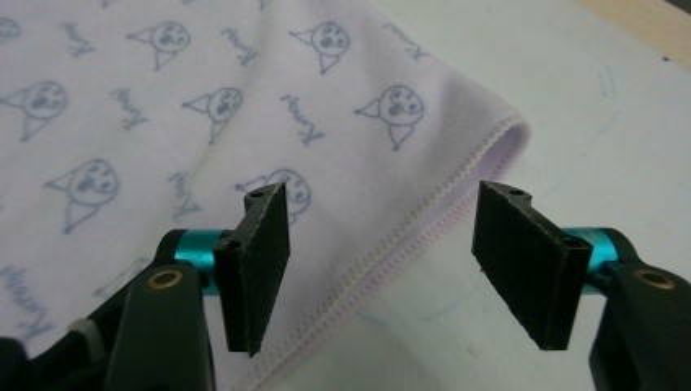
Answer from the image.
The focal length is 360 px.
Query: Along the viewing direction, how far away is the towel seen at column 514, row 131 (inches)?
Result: ~6.2 inches.
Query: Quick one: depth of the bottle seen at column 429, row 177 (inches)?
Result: Not visible.
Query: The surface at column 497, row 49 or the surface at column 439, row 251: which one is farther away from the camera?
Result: The surface at column 497, row 49.
